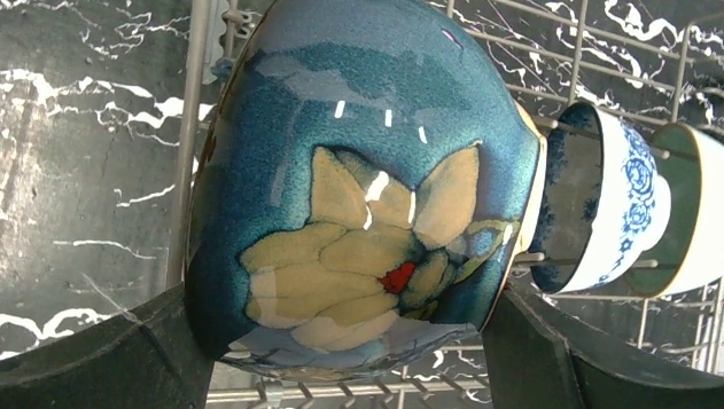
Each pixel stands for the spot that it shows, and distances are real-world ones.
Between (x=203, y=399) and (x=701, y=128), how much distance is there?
0.50 metres

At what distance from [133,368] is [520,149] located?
0.09 m

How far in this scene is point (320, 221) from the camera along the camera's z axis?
3.96 inches

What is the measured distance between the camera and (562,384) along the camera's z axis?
0.260 feet

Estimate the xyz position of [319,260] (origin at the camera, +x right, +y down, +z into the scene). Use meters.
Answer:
(-0.009, 0.012, 0.103)

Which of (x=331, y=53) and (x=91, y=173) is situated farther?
(x=91, y=173)

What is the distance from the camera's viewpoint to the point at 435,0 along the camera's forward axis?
0.35m

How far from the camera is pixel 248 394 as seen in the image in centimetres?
32.2

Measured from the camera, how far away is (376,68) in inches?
3.98

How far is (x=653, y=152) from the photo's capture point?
29.1 centimetres

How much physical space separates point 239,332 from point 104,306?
22.5 centimetres

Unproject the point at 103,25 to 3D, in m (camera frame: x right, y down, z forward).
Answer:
(-0.144, -0.100, 0.284)

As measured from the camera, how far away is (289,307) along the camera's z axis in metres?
0.11

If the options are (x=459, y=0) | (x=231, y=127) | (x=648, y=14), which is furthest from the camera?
(x=648, y=14)

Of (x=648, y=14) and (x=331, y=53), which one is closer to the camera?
(x=331, y=53)

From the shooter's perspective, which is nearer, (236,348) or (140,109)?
(236,348)

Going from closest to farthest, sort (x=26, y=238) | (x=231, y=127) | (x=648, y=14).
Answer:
(x=231, y=127) → (x=26, y=238) → (x=648, y=14)

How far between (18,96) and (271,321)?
24.7 cm

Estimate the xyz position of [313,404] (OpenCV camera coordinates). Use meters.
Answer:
(-0.034, 0.142, 0.347)

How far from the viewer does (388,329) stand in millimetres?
114

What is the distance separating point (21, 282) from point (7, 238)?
25 mm

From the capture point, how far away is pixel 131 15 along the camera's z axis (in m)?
0.29

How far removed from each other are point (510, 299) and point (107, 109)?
261 mm
